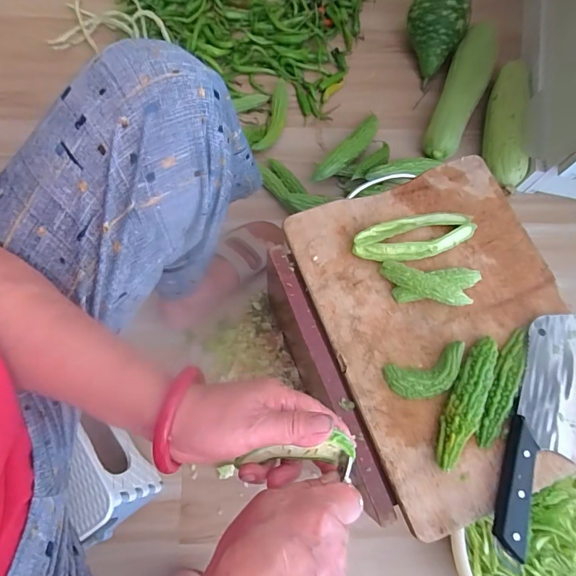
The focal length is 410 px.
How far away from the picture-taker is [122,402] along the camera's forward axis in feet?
0.946

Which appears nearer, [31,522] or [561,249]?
[31,522]

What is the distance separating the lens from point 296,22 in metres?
0.863

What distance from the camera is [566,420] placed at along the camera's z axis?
0.449 meters

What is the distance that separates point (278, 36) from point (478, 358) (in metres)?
0.784

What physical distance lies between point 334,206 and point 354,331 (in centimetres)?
16.6

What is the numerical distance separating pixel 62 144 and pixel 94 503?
377mm

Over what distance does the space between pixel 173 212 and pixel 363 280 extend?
24.8 cm

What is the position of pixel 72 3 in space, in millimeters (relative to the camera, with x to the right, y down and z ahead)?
(-465, -614, 878)

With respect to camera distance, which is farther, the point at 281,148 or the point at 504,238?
the point at 281,148

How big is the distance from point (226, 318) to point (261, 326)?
6.2 cm

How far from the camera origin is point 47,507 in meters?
0.323

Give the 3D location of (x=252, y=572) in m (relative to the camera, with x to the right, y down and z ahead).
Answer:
(-0.020, 0.161, 0.230)

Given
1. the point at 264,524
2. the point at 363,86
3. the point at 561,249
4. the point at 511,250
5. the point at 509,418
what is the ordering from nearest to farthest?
the point at 264,524, the point at 509,418, the point at 511,250, the point at 561,249, the point at 363,86

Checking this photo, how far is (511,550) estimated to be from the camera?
396 millimetres

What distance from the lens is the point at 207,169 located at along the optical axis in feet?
1.148

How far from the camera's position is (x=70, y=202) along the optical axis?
0.320 meters

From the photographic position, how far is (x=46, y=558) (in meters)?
0.322

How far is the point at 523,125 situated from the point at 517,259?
389 mm

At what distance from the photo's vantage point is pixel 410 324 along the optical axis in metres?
0.487

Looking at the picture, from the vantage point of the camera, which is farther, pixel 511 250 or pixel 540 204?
pixel 540 204

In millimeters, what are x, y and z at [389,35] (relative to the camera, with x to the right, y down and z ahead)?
(226, -564, 909)

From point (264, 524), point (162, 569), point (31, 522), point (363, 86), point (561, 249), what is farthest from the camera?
point (363, 86)
